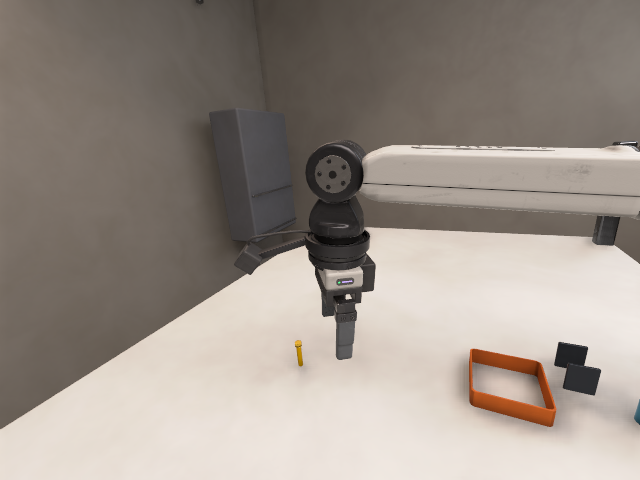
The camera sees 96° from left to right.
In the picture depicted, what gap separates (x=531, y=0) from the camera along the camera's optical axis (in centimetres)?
215.5

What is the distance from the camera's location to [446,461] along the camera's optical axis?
390 millimetres

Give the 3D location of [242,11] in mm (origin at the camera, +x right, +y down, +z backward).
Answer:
(-776, -2288, -2914)

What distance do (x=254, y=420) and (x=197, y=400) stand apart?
0.123 meters

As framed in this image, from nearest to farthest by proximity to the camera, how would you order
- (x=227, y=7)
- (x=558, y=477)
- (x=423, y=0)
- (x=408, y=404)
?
(x=558, y=477) → (x=408, y=404) → (x=423, y=0) → (x=227, y=7)

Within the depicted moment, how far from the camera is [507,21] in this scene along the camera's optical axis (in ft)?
7.368

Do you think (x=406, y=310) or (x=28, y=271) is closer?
(x=406, y=310)

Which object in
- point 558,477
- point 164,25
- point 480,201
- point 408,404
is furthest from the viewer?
point 164,25

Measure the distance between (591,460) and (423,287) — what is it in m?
0.500

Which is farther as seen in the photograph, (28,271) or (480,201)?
(28,271)

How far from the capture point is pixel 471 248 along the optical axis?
1.115 m

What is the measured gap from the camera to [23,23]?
1.503 meters

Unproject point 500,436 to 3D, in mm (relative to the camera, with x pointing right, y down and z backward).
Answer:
(258, 281, -416)

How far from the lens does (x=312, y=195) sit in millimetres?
3436

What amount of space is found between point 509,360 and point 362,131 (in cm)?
277.7

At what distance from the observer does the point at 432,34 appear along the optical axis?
2.472 meters

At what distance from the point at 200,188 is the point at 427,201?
8.651 feet

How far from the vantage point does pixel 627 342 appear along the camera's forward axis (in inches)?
22.59

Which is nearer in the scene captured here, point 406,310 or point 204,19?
point 406,310

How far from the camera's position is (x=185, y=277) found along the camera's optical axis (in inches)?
98.22

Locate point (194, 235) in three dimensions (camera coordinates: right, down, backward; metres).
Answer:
(-1.101, -0.039, -2.553)

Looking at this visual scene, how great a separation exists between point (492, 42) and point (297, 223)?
252.7 cm

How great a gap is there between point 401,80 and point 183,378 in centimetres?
291.2
